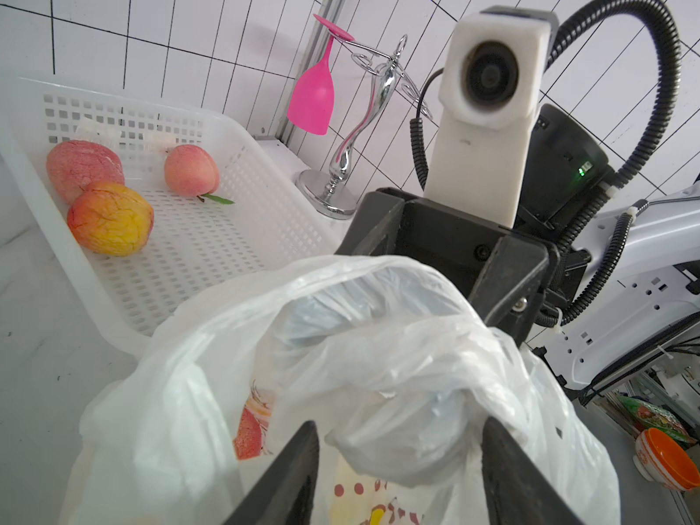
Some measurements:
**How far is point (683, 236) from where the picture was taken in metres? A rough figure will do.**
It's roughly 0.23 m from the lens.

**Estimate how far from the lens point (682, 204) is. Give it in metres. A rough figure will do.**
Roughly 0.24 m from the viewpoint.

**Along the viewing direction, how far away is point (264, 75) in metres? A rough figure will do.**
About 0.67 m from the camera.

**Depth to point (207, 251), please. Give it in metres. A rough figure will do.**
Somewhere near 0.44 m.

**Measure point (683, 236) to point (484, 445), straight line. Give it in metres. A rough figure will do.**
Around 0.32 m, point to point.

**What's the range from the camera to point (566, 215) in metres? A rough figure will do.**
Point (566, 215) sits about 0.19 m away.

